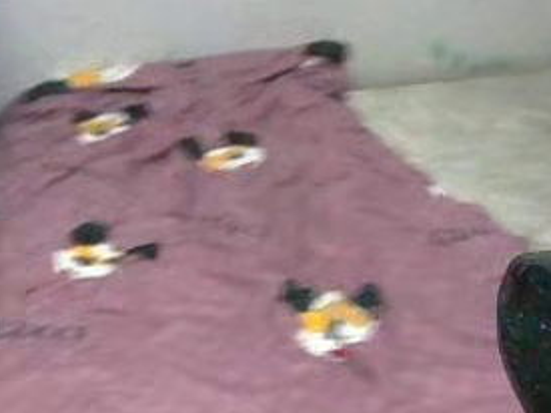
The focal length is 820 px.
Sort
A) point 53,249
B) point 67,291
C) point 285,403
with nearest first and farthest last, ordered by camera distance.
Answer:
point 285,403 < point 67,291 < point 53,249

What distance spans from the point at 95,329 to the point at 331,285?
10.02 inches

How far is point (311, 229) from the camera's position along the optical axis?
1005 mm

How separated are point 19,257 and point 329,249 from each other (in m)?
0.372

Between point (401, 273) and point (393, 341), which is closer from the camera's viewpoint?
point (393, 341)

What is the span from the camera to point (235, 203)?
42.07 inches

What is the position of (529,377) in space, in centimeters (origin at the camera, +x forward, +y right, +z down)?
(9.9, 3.0, 2.0)

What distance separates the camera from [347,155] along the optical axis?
121.9 cm

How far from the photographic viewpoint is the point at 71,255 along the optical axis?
0.958 m

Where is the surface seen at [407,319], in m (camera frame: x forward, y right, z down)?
(0.822, 0.129, 0.113)

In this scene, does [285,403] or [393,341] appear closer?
[285,403]

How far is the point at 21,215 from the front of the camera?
3.464ft

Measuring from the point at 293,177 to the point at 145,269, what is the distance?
0.297 metres

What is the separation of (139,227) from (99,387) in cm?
31.2

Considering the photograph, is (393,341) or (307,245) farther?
(307,245)

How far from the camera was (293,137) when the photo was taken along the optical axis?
127.7 cm

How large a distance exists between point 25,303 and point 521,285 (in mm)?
839

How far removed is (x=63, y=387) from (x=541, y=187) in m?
0.726

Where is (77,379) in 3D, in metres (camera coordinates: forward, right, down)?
(0.748, -0.187, 0.163)

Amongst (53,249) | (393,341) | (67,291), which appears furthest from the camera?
(53,249)

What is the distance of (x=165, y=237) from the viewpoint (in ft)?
3.244

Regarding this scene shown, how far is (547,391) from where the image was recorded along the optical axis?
95 millimetres

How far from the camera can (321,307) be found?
0.844 metres
